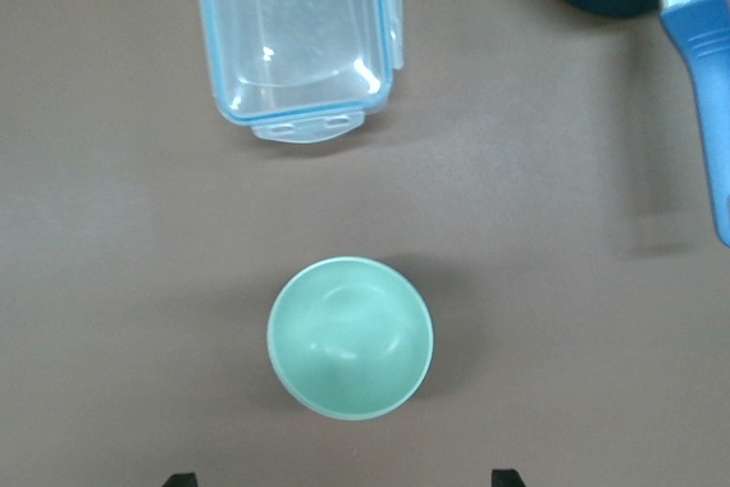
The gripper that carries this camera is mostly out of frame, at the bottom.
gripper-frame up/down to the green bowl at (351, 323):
0.2 in up
